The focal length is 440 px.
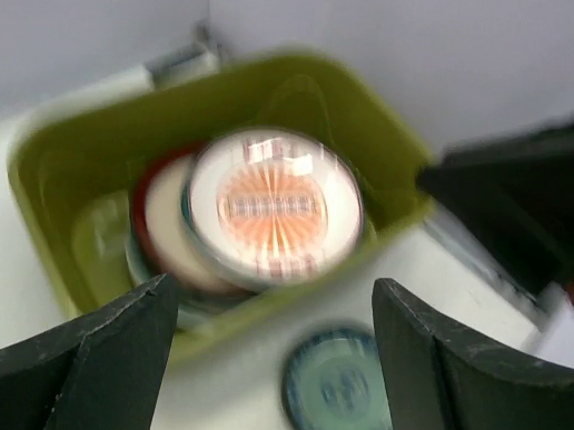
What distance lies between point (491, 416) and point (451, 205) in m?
0.15

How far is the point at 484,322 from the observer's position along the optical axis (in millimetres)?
547

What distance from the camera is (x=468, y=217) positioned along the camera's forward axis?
7.64 inches

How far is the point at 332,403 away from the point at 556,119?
392 millimetres

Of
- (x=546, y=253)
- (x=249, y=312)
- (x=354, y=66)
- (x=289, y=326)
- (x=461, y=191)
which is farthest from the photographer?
(x=354, y=66)

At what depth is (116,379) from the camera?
0.320 ft

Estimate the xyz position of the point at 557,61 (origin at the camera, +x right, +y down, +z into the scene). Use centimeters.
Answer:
(27.2, -15.4, 44.1)

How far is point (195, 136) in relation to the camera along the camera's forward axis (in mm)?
540

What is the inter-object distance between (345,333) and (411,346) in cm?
41.9

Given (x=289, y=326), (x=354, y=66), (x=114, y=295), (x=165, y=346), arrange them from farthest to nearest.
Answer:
1. (x=354, y=66)
2. (x=289, y=326)
3. (x=114, y=295)
4. (x=165, y=346)

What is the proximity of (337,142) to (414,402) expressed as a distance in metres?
0.51

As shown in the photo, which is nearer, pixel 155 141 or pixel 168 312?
pixel 168 312

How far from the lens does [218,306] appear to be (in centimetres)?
42.9

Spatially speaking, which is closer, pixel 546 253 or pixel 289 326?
pixel 546 253

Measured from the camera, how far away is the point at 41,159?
1.369 ft

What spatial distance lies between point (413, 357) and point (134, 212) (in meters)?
0.40

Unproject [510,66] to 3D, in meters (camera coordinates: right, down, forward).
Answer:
(0.241, -0.161, 0.476)

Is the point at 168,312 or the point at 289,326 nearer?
the point at 168,312

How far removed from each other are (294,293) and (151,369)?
247 millimetres

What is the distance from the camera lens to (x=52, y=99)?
2.226ft

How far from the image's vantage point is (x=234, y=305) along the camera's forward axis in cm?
42.8

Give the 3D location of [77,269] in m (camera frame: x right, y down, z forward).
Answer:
(-0.229, 0.060, 0.473)

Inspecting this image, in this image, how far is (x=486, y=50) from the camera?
484 millimetres
